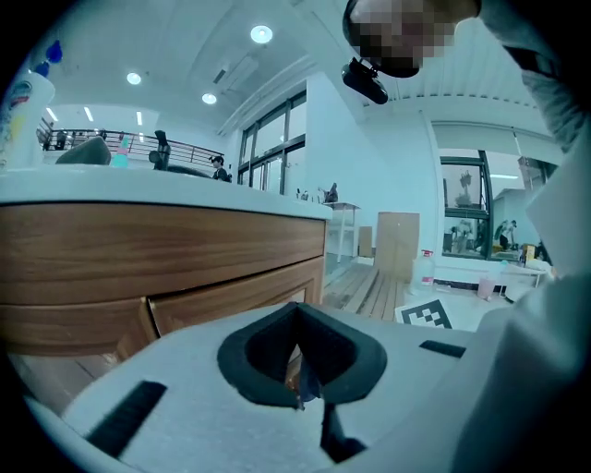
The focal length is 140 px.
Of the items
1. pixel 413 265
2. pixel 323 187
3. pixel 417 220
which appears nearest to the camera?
pixel 413 265

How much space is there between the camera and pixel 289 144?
11.125 ft

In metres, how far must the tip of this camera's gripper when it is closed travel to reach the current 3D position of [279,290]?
0.093

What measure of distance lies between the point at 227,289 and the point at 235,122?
6.613m

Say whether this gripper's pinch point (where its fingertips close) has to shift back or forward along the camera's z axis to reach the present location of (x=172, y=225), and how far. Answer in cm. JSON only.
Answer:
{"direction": "back", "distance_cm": 1.9}

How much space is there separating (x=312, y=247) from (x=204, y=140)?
6.685 meters

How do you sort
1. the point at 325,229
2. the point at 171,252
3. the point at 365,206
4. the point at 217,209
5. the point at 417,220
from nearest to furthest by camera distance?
the point at 171,252 → the point at 217,209 → the point at 325,229 → the point at 417,220 → the point at 365,206

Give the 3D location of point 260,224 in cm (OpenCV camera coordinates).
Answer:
(-4.1, -1.3, 16.2)

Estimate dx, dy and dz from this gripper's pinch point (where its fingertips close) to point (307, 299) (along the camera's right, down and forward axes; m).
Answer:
(0.015, 0.074, 0.147)

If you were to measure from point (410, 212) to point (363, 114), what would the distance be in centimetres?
182.3

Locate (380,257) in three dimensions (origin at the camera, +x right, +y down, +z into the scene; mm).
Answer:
(1309, 347, 1914)

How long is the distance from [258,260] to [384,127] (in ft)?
9.518

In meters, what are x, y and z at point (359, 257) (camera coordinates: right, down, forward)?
(1.019, 0.359, 2.064)

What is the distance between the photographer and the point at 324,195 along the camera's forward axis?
6.262 ft

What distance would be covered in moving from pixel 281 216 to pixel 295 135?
411.0cm

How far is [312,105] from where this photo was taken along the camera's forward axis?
261.9cm

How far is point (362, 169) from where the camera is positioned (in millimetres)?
2090

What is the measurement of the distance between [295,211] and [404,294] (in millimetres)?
1664

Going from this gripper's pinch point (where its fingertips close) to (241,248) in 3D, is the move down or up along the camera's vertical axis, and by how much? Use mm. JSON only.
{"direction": "up", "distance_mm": 38}

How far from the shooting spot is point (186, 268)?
10.2 centimetres

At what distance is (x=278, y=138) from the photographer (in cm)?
371.0

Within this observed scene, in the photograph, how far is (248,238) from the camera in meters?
0.151

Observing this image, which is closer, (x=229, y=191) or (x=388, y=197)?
(x=229, y=191)

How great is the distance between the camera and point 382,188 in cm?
191.3

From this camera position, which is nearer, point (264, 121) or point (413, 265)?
point (413, 265)

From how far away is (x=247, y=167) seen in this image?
15.201ft

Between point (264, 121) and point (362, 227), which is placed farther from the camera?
point (264, 121)
